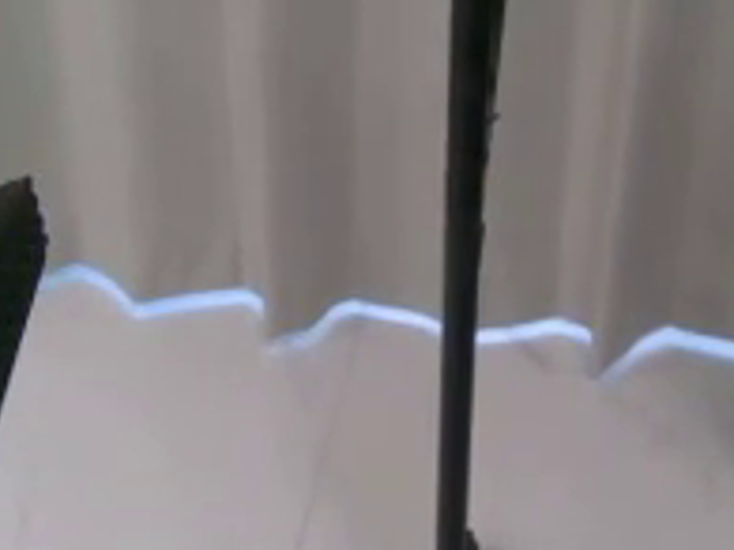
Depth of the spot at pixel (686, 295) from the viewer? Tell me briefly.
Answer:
Maybe 1.57 m.
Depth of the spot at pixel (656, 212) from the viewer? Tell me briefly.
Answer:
Maybe 1.48 m.
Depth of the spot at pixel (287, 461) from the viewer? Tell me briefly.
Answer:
Maybe 1.40 m.
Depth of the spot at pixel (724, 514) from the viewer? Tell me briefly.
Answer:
Maybe 1.34 m.
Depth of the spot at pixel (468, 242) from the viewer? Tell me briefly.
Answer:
Maybe 0.83 m.
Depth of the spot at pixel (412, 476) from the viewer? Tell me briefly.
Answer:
Maybe 1.38 m.
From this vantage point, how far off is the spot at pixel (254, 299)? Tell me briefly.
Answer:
Approximately 1.59 m.
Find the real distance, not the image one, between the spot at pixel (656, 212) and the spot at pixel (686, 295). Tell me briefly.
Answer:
Around 0.15 m, point to point.
